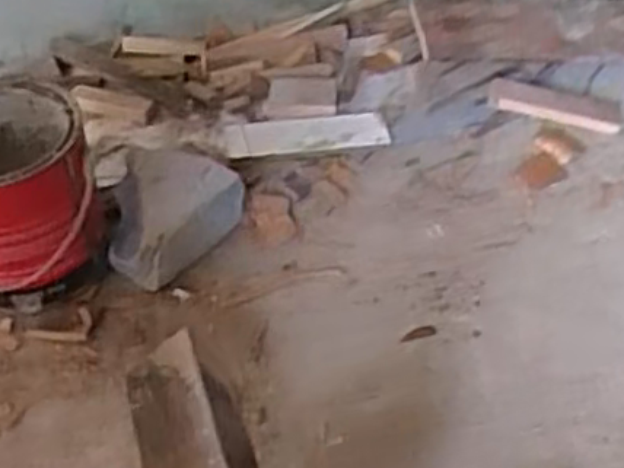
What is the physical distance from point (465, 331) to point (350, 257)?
0.140 metres

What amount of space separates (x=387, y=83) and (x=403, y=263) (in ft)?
0.964

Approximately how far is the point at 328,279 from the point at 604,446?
11.44 inches

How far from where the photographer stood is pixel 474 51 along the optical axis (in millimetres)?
1140

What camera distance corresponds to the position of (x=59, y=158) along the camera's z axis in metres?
0.784

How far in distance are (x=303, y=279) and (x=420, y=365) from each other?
0.490 feet

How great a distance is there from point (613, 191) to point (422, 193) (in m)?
0.203

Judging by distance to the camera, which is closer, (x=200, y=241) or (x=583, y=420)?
(x=583, y=420)

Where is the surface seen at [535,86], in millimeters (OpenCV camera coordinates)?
(264, -174, 1136)

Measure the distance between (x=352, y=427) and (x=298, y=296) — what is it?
0.530 ft

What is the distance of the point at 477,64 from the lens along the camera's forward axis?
113.2 cm

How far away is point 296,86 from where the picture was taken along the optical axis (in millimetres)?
1123

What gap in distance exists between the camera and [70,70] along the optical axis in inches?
43.69

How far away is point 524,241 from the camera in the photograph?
0.958 m

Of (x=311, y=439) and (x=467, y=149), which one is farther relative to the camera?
(x=467, y=149)

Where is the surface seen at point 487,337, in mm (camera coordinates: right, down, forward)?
(160, 94, 871)

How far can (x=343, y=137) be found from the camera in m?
1.059

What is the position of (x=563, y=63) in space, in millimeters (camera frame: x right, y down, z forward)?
(301, -204, 1155)

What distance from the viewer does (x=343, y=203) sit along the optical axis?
39.57 inches

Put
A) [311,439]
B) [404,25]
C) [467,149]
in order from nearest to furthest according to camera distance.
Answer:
1. [311,439]
2. [467,149]
3. [404,25]

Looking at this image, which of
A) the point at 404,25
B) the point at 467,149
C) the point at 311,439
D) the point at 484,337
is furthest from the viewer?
the point at 404,25

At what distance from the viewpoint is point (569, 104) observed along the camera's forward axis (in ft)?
3.698

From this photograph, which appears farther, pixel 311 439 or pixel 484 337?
pixel 484 337
